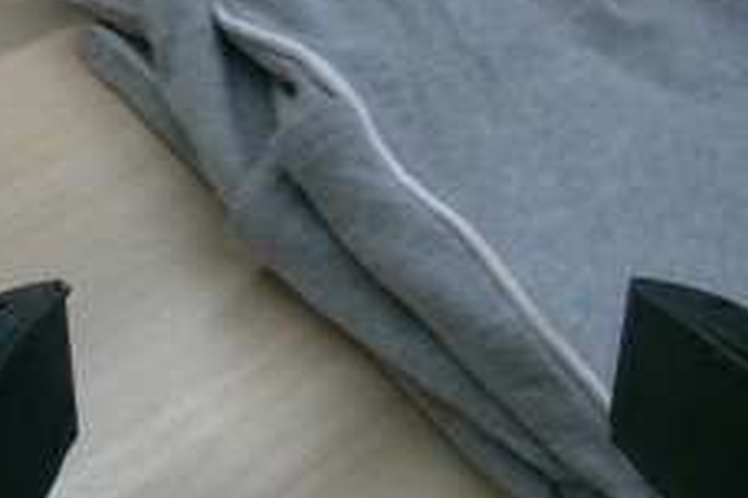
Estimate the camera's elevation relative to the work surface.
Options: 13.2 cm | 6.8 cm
13.2 cm
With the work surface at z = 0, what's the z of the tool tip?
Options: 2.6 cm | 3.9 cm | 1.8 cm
3.9 cm
